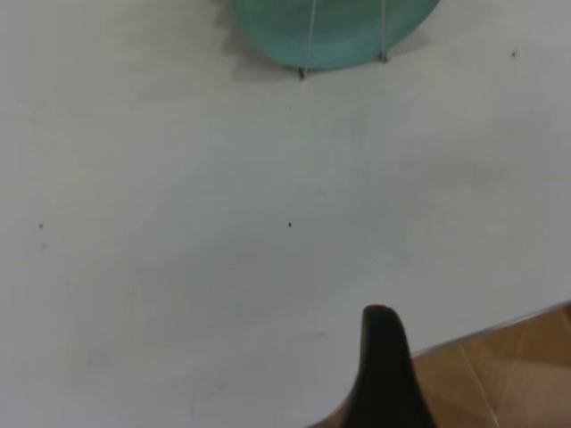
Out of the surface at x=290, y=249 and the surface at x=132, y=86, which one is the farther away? surface at x=132, y=86
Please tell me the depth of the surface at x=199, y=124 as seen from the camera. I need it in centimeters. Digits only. 51
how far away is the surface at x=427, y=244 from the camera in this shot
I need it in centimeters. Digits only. 45
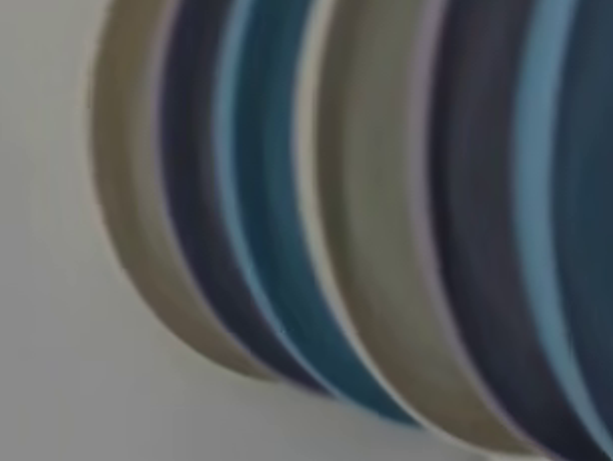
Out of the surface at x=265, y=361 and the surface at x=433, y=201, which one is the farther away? surface at x=265, y=361
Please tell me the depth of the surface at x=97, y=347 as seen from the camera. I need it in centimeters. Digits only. 44
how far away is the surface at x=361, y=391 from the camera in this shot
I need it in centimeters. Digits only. 35
